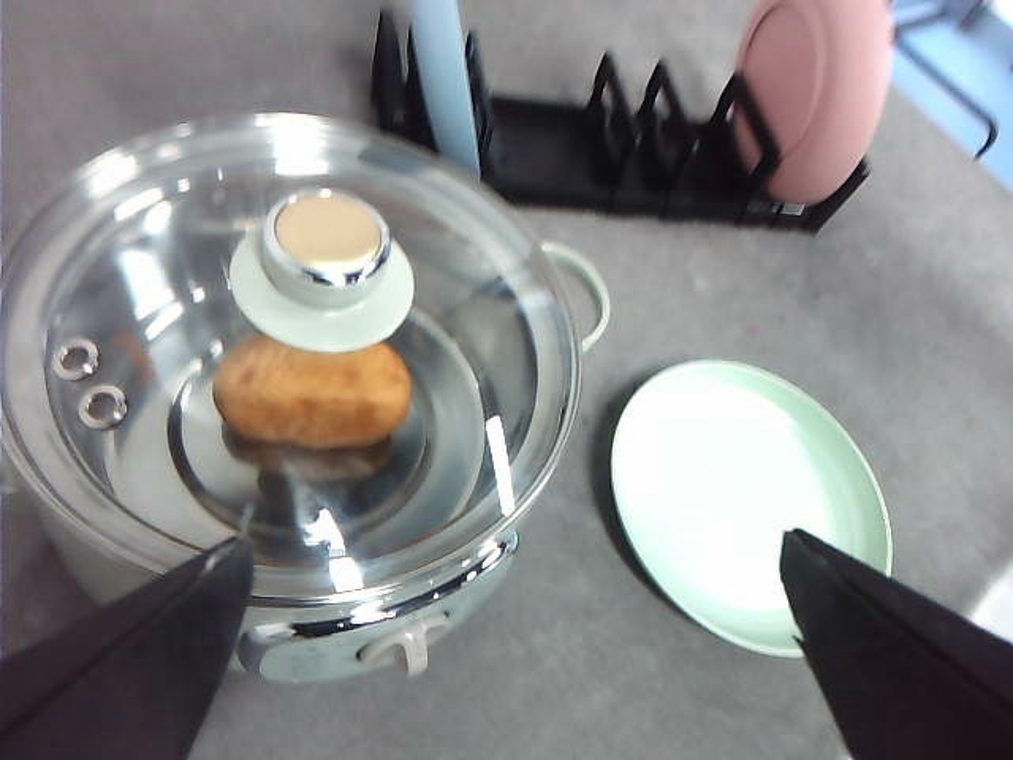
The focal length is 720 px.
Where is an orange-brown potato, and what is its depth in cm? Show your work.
Position in the image: (311, 393)
Edges: (212, 387), (411, 400)
Apparent size = √((411 - 212)² + (400 - 387)²) = 199 px
True size ≈ 9.4 cm
Depth = focal length · true size / apparent size = 720 · 9.4 / 199 = 34.0 cm
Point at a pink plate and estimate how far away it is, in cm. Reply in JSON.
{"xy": [814, 87], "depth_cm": 54.0}
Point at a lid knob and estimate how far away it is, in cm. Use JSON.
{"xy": [328, 244], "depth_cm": 26.9}
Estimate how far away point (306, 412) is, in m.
0.346
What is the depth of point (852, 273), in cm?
66.2
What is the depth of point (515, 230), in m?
0.377
